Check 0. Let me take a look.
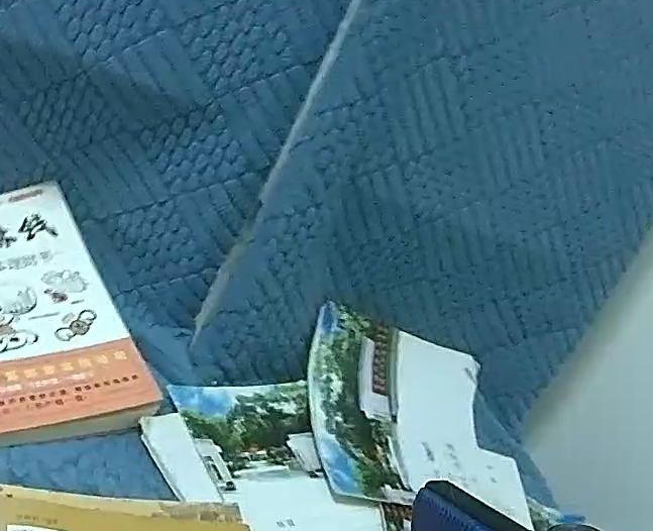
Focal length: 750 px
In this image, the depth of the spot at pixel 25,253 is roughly 526 millimetres.
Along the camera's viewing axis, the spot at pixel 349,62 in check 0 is 491 millimetres out.
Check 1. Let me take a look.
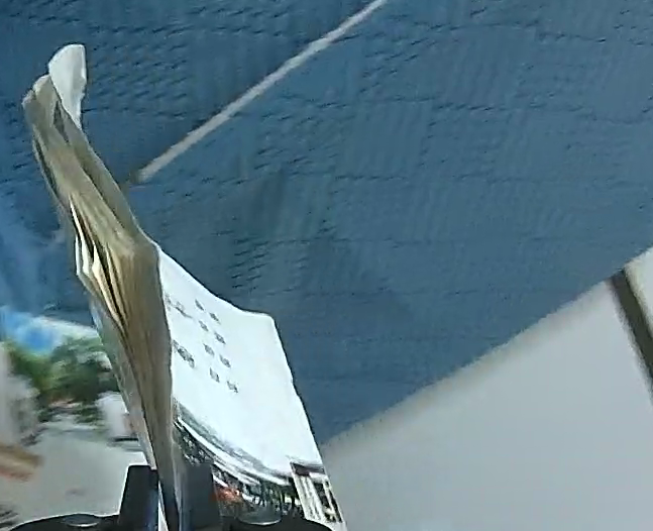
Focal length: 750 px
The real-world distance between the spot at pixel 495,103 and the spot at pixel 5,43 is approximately 321 millimetres.
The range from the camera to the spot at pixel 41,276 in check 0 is 527 millimetres.
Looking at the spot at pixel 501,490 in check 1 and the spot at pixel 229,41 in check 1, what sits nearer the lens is the spot at pixel 229,41 in check 1.
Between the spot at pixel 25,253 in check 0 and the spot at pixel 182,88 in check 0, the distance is 169 millimetres.
